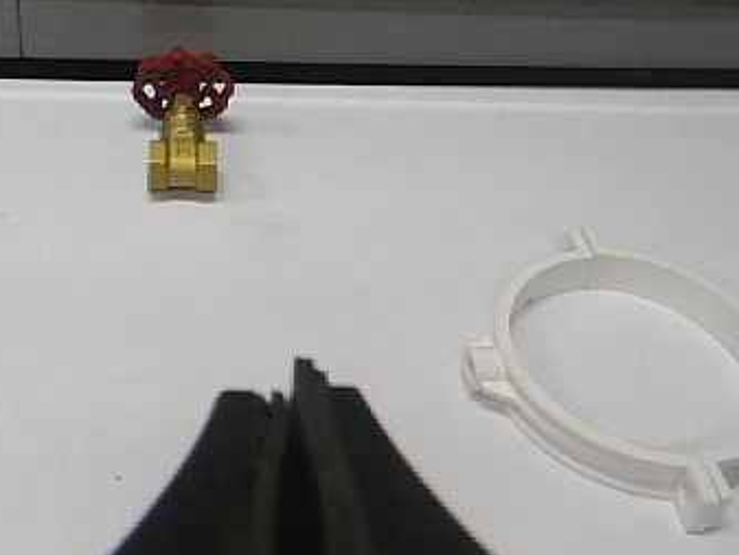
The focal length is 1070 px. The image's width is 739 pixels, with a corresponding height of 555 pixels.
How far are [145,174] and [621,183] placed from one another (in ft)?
0.82

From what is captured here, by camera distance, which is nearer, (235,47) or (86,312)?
(86,312)

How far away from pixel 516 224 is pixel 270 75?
176mm

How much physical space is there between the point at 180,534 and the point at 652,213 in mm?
502

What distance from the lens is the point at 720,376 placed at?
1.587 ft

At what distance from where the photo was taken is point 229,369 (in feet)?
1.47

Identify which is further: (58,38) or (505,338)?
(58,38)

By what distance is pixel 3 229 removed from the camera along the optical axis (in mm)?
491

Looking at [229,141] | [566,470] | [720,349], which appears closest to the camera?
[566,470]

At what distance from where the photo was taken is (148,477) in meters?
0.40

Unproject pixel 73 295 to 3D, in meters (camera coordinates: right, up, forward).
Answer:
(-0.130, -0.008, 0.466)

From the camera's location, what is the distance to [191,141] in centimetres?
52.1

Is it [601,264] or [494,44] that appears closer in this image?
[601,264]

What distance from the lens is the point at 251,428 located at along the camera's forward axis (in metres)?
0.11

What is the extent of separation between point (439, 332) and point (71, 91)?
0.25 meters

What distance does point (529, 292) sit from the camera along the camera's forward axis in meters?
0.50

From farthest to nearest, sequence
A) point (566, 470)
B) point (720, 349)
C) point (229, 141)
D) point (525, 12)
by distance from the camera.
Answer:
point (525, 12) > point (229, 141) > point (720, 349) > point (566, 470)

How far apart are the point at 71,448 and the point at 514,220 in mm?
250

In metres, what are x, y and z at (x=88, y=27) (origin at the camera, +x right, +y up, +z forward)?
(-0.155, 0.138, 0.578)

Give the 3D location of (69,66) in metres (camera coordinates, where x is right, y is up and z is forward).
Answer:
(-0.170, 0.119, 0.592)

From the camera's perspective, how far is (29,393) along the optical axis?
0.42m

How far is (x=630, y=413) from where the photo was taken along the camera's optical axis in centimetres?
46.0

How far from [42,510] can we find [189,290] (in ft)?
0.42
